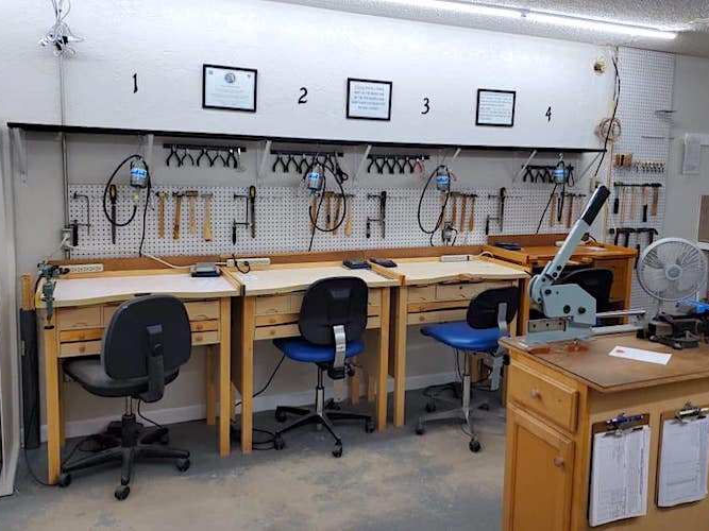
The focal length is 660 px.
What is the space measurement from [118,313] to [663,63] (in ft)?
14.4

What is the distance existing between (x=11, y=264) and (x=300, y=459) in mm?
1697

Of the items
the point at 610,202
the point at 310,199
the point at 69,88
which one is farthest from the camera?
the point at 610,202

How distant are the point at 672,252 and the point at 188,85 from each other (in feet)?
8.45

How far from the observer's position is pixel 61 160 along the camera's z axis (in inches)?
135

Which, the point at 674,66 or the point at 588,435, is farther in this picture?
the point at 674,66

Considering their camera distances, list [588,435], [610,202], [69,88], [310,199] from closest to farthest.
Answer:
[588,435] → [69,88] → [310,199] → [610,202]

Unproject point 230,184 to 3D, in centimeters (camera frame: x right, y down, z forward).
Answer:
(-71, -46, 379)

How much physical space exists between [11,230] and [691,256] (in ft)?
9.98

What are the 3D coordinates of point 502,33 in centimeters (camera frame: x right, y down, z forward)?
(98, -154, 438)

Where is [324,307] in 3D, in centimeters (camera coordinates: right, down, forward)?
(-15, 21, 331)

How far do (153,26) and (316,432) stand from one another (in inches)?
92.7

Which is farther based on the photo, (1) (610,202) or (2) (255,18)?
(1) (610,202)

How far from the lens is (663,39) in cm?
451

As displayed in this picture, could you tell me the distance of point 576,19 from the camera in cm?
394

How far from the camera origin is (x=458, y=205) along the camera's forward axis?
442cm

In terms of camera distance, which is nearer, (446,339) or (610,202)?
(446,339)

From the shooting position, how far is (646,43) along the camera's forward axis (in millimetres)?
4658

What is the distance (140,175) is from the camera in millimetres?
3382

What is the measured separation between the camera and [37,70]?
333 centimetres

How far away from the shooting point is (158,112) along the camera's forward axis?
3587mm

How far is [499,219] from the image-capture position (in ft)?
15.0

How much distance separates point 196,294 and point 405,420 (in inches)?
58.9
